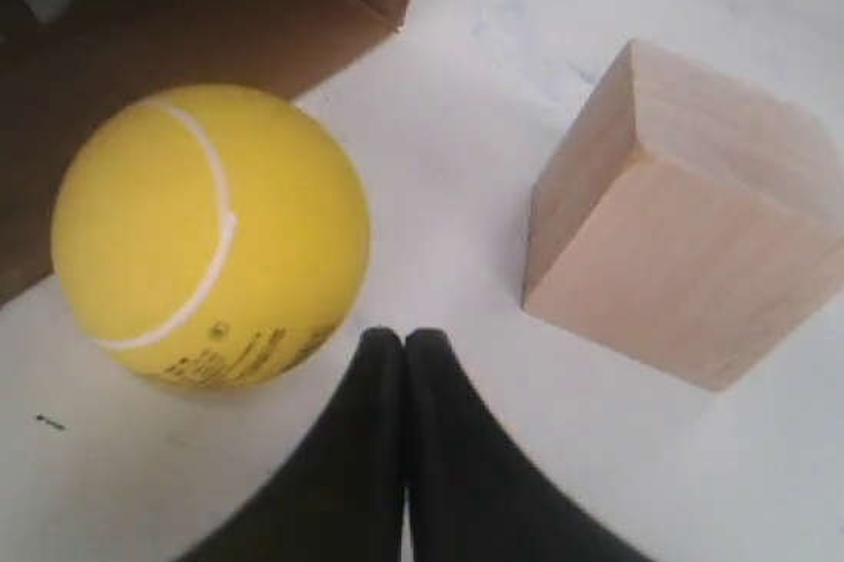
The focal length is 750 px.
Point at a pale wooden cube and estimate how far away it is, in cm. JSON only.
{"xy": [694, 234], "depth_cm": 17.4}
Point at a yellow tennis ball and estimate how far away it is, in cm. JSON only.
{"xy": [211, 237], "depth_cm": 11.5}
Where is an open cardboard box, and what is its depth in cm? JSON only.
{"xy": [134, 33], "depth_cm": 22.4}
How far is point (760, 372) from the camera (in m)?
0.214
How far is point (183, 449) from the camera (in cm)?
14.3
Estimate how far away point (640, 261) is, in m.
0.182
